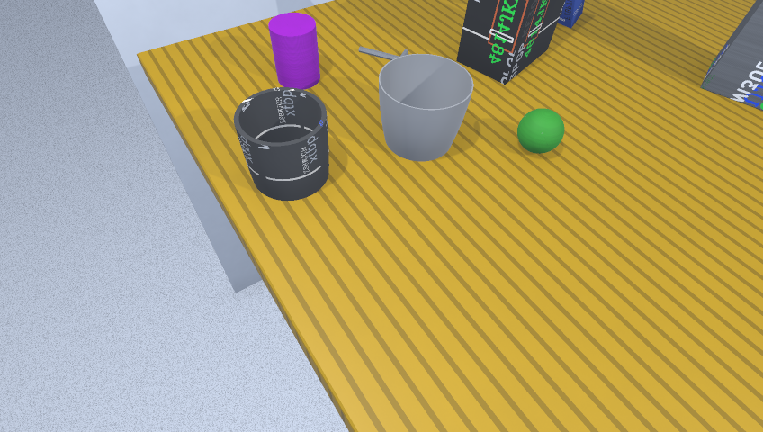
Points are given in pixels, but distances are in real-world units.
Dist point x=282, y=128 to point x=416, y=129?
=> approx. 11 centimeters
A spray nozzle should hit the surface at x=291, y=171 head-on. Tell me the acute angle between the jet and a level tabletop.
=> approx. 1°
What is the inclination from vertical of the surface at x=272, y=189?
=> approx. 3°
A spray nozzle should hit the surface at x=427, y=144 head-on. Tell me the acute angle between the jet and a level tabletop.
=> approx. 9°
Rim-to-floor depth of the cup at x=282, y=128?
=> approx. 5 centimeters
